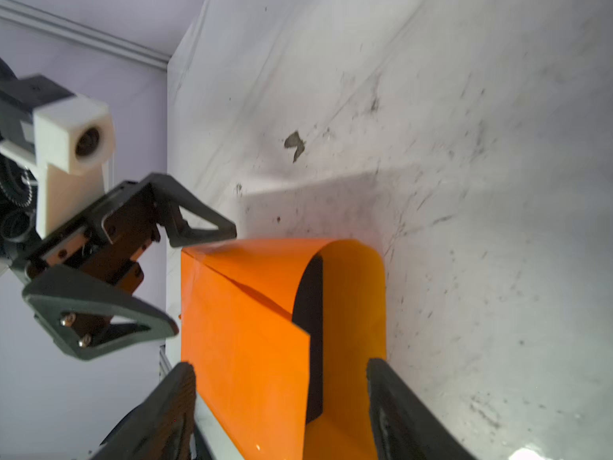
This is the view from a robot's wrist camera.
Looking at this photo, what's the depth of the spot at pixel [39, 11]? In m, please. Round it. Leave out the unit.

0.47

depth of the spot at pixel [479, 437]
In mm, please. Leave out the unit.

152

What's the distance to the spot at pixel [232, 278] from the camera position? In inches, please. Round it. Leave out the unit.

7

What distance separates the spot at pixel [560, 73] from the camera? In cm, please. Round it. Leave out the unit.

13

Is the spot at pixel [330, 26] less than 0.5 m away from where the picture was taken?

Yes

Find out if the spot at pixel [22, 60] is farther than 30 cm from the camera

Yes

